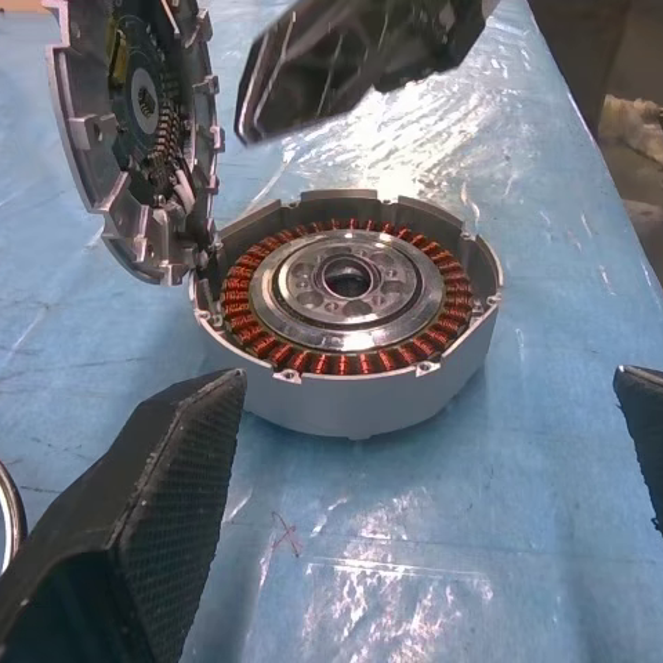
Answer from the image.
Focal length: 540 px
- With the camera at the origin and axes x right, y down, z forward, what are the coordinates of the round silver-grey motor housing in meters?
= -0.006, -0.013, 0.168
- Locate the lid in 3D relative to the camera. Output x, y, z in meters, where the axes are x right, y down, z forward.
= -0.057, -0.060, 0.128
